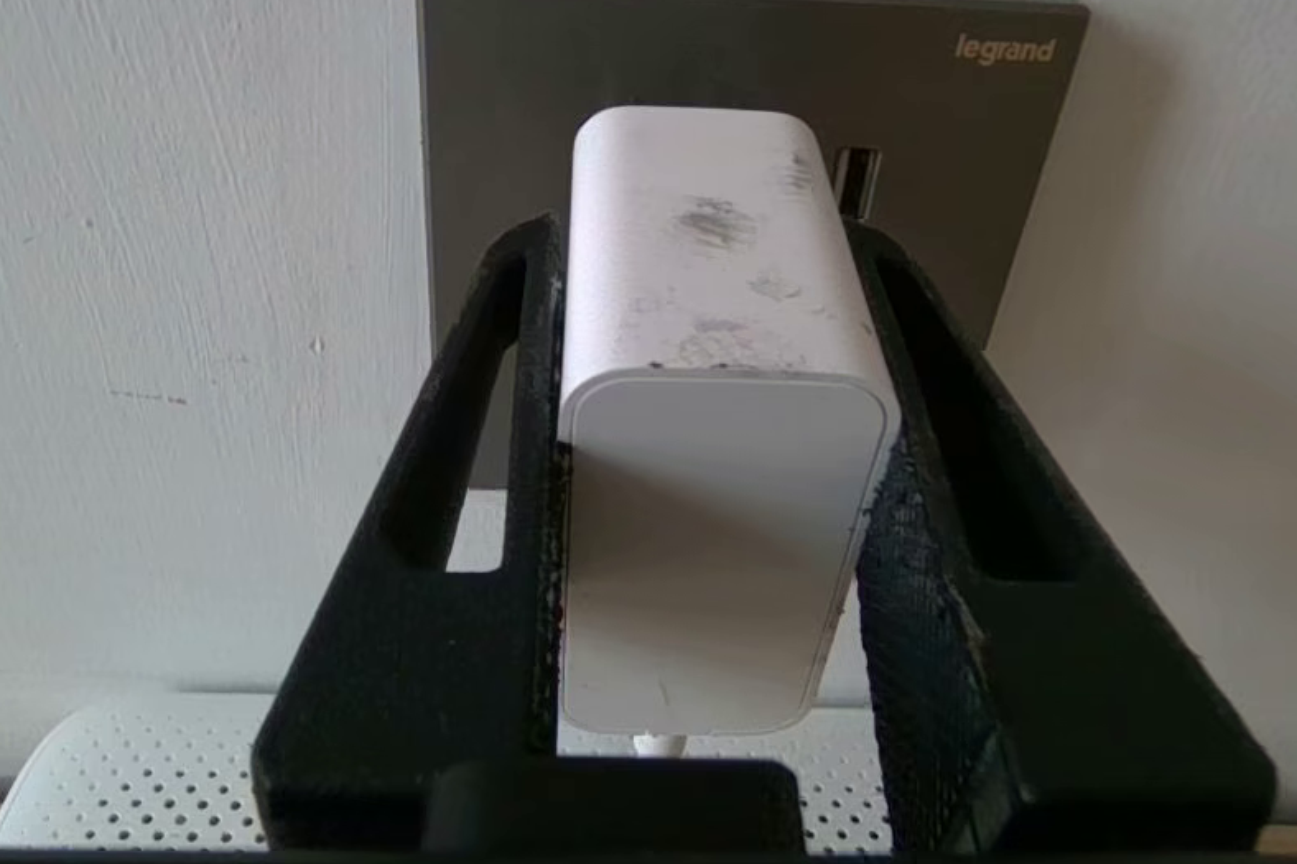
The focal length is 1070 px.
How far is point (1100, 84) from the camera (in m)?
0.14
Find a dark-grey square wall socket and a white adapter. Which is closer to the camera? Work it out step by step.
Dark-grey square wall socket: pixel (919, 68), depth ≈ 13.5 cm
White adapter: pixel (728, 422), depth ≈ 9.4 cm
Comparison: 9.4 < 13.5
Closer: white adapter
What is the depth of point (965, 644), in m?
0.07
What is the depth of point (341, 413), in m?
0.18
